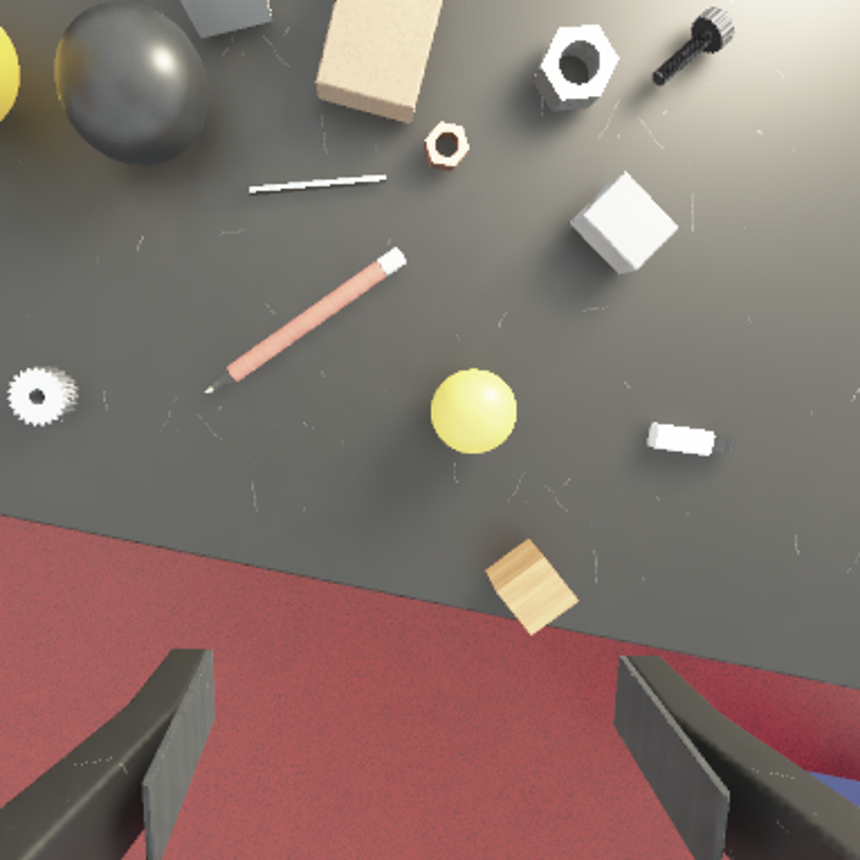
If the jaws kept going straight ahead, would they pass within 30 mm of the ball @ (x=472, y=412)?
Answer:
No.
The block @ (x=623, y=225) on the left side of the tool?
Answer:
No.
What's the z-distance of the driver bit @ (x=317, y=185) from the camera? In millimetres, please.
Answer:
Approx. 327 mm.
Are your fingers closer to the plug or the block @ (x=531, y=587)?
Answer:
The block.
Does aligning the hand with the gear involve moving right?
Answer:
No.
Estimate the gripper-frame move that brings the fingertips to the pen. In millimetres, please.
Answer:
Left: 39 mm, then up: 70 mm, then forward: 222 mm.
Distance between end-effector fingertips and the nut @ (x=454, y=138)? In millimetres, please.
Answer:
Approx. 282 mm.
